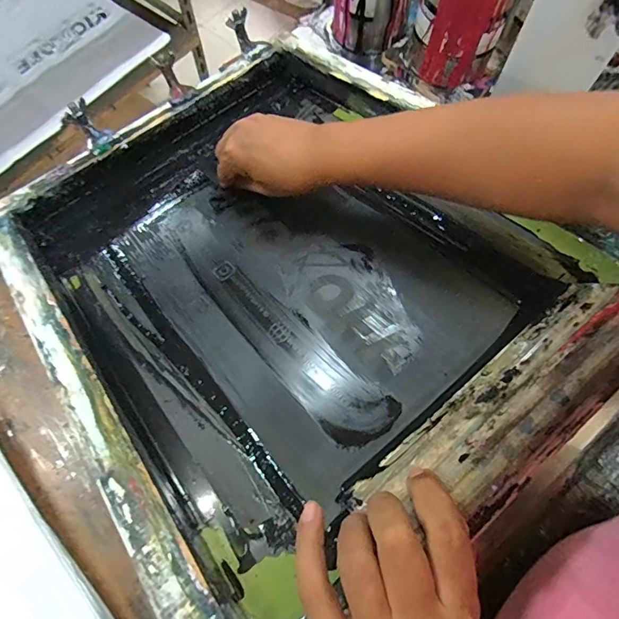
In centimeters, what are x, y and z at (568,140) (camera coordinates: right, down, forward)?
(16.1, -10.5, 25.9)

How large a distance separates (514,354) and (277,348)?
18.8cm

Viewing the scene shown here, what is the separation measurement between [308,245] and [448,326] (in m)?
0.158

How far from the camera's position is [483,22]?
0.485 meters

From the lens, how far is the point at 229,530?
29.7cm

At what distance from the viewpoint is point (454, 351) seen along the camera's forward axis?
1.108 ft

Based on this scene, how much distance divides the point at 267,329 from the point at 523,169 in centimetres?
23.5

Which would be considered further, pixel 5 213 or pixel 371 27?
pixel 371 27

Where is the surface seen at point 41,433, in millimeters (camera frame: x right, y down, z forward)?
(-282, 130, 437)

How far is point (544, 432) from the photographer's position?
23.1cm

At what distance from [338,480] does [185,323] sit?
202 millimetres

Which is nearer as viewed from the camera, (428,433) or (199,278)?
(428,433)

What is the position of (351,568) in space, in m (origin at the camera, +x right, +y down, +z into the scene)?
(0.020, 0.123, 0.197)

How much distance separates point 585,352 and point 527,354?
4.0 centimetres

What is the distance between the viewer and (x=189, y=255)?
44.3 cm

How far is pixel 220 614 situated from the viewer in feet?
0.789

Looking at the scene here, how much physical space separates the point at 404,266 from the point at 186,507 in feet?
0.885

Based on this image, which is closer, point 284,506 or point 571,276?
point 284,506

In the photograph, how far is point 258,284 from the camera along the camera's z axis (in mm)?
407

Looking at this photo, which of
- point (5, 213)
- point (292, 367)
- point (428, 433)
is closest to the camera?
point (428, 433)

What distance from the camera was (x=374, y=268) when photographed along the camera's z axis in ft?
1.287

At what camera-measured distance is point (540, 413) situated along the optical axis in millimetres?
235

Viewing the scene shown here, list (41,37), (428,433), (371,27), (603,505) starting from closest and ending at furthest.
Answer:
1. (428,433)
2. (603,505)
3. (371,27)
4. (41,37)
